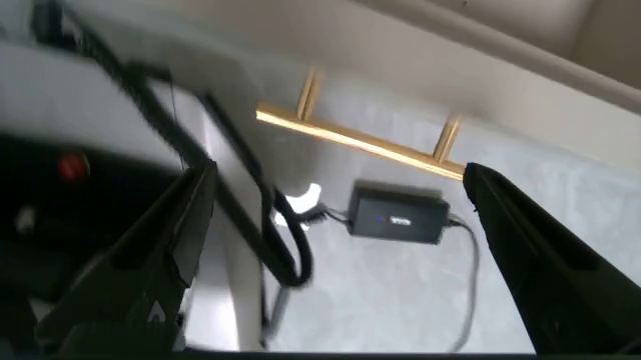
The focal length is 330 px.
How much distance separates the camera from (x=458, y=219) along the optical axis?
833mm

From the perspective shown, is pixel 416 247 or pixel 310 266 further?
pixel 416 247

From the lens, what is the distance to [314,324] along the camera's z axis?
0.949m

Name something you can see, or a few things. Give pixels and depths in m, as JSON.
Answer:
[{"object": "black power adapter", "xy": [398, 212], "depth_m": 0.785}]

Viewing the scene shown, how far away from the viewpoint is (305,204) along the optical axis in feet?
2.581

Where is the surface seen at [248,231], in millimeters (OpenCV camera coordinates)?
(-104, 76, 476)

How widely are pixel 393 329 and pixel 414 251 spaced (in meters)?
0.284

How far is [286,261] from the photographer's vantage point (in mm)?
522

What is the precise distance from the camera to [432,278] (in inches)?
35.22

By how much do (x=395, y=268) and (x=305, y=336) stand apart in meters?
0.347

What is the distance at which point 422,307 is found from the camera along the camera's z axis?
934 mm

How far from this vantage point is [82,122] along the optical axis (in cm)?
39.4

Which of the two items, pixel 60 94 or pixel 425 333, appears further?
pixel 425 333

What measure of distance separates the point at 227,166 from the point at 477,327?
93.1cm

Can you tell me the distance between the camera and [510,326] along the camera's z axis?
38.71 inches

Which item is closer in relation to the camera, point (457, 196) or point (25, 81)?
point (25, 81)

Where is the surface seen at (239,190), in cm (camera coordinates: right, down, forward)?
(-11.3, 1.5, 46.0)

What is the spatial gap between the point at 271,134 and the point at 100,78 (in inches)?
14.59
